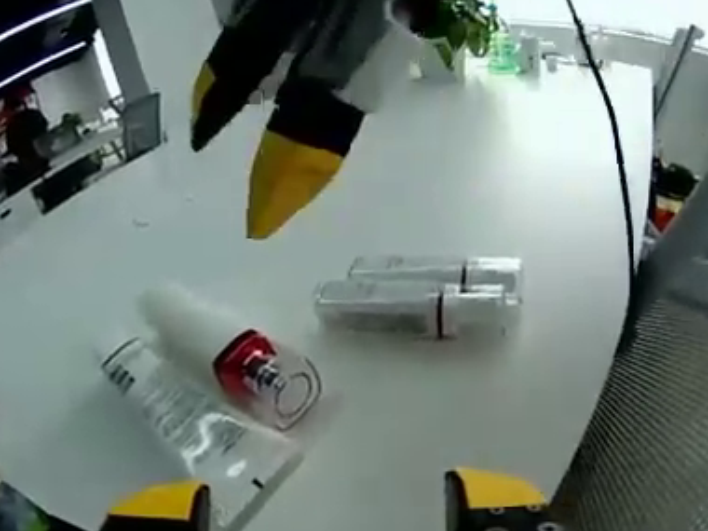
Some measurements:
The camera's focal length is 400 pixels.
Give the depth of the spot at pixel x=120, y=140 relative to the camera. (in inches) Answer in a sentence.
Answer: From the lens, the spot at pixel x=120, y=140 is about 79.9 in away.
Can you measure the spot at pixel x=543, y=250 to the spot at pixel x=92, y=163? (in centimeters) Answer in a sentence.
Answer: The spot at pixel x=92, y=163 lies at a distance from the spot at pixel x=543, y=250 of about 281.9 cm.
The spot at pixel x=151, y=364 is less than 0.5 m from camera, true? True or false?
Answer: true
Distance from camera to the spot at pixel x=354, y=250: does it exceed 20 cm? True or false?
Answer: true
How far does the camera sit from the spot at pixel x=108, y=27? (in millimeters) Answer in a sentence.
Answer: The camera is separated from the spot at pixel x=108, y=27 by 2212 mm.
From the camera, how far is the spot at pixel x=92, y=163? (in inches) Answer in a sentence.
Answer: From the lens, the spot at pixel x=92, y=163 is about 87.2 in away.
